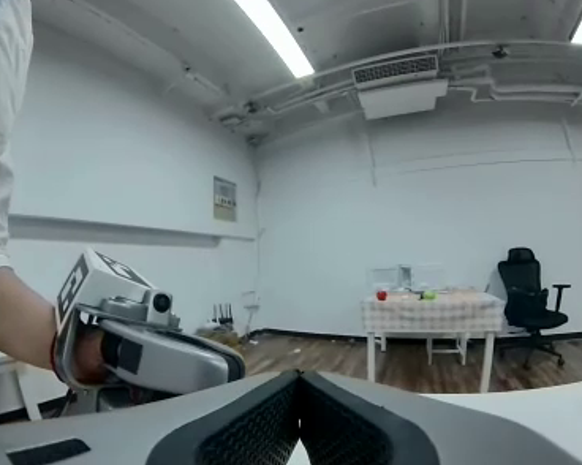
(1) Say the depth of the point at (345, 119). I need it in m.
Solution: 3.03 m
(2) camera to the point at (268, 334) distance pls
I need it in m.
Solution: 3.22 m
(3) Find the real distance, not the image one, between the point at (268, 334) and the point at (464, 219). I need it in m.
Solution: 2.94 m
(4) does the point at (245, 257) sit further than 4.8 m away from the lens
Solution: no
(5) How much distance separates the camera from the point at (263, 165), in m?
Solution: 3.53 m
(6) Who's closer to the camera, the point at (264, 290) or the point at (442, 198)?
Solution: the point at (442, 198)
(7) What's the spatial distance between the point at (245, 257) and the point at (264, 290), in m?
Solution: 0.55 m
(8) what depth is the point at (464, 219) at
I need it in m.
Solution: 2.31 m
